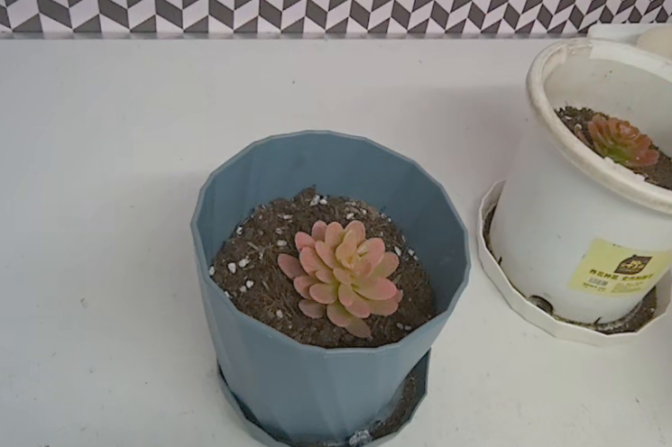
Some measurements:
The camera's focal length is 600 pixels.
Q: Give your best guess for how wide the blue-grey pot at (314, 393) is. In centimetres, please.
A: It's about 13.8 cm across.
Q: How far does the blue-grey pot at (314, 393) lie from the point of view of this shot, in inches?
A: It's roughly 12.2 in from the lens.
